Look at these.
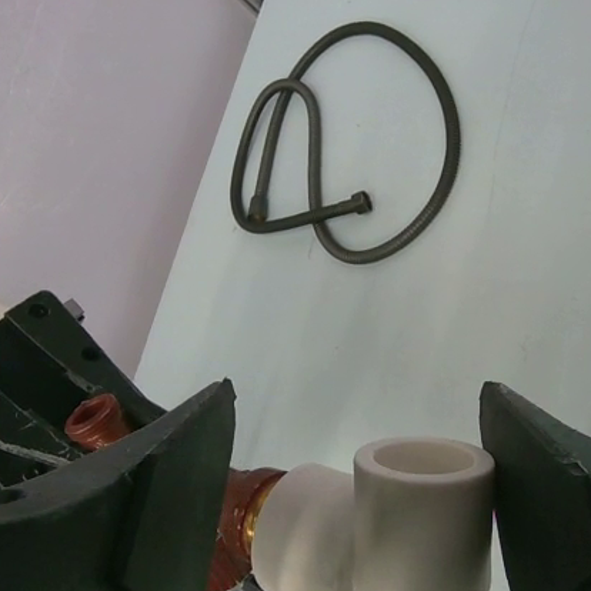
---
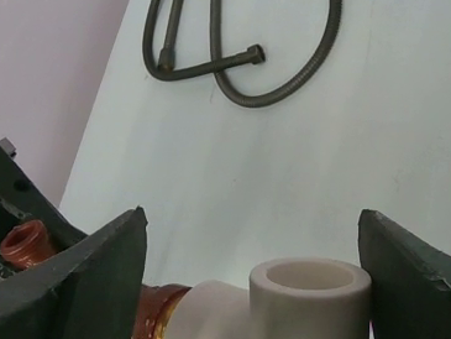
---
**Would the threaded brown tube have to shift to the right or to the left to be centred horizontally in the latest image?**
Right.

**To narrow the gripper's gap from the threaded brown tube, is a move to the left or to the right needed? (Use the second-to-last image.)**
Left.

